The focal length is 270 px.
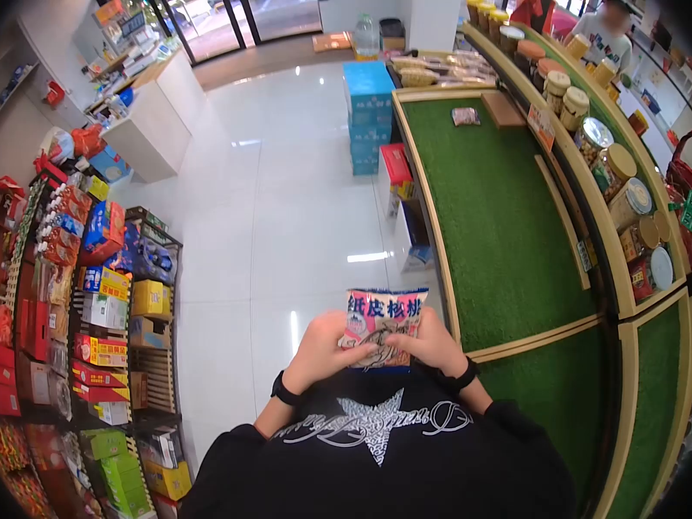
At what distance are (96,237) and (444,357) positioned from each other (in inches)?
59.98

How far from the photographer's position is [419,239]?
1.210 m

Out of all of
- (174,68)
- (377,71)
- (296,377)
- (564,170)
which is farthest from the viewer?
(174,68)

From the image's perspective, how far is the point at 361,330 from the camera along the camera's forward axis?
0.976 ft

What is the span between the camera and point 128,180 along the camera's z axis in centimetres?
191.8

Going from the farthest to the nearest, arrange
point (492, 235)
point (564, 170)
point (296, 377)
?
1. point (492, 235)
2. point (564, 170)
3. point (296, 377)

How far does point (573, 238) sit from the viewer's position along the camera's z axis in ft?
2.424

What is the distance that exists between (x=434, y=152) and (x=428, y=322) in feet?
2.876

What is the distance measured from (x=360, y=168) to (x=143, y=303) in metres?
1.569

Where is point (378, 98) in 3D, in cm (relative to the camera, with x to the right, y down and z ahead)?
(16.8, -79.9, 113.8)

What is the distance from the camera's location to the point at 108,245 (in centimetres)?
94.3

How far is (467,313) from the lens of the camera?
0.771 m

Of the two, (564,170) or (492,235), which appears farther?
(492,235)

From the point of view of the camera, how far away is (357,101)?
3.800 ft

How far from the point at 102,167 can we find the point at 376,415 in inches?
123.67

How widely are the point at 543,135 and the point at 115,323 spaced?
6.041 ft

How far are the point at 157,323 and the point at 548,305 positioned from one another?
1931mm

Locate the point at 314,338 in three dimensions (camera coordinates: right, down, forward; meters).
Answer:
(-0.039, 0.100, 0.325)

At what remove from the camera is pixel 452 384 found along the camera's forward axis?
321 millimetres

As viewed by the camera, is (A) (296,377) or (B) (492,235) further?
(B) (492,235)

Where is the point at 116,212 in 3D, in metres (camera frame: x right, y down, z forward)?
(-1.230, -0.247, 1.006)

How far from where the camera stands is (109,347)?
32.75 inches

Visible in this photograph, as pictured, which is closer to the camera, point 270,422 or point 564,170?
point 270,422
